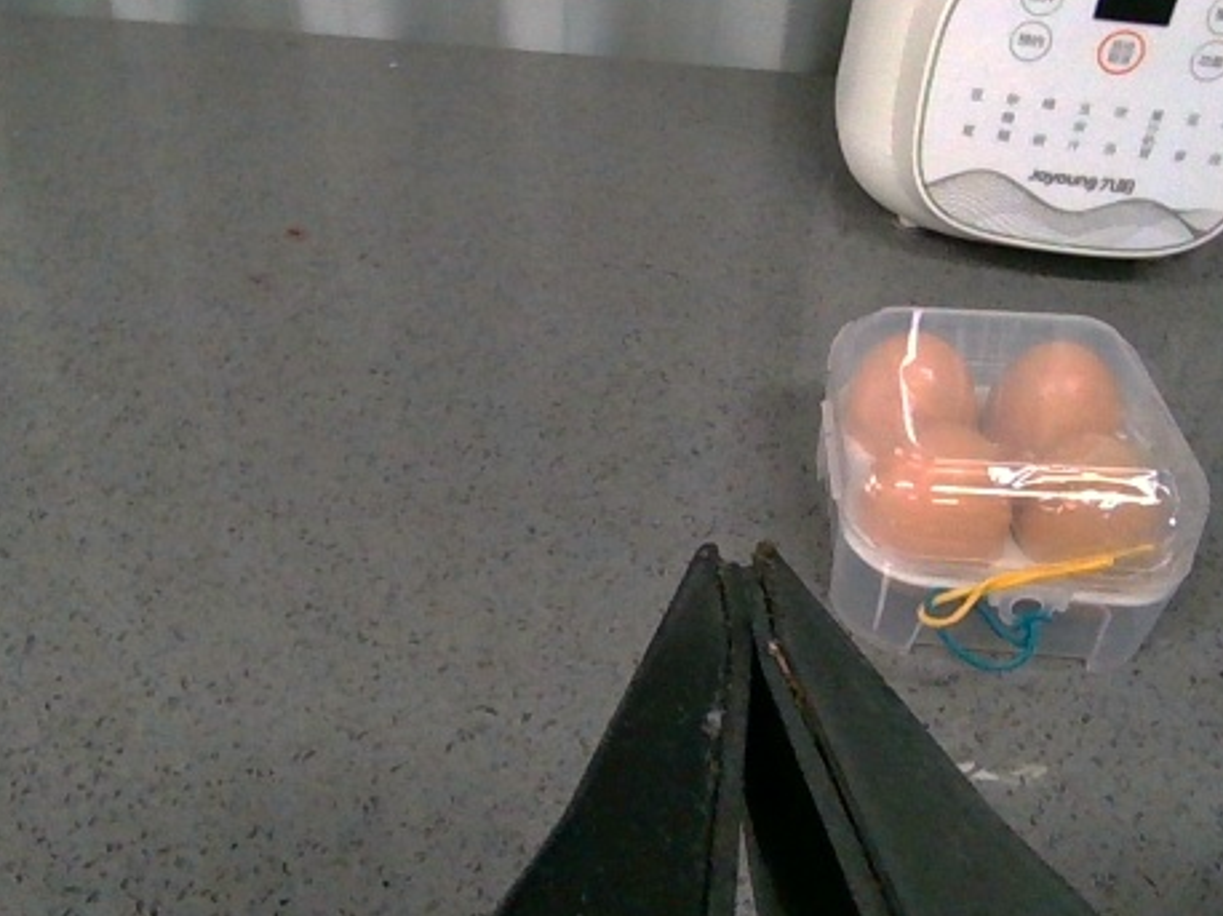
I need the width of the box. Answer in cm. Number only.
10.0
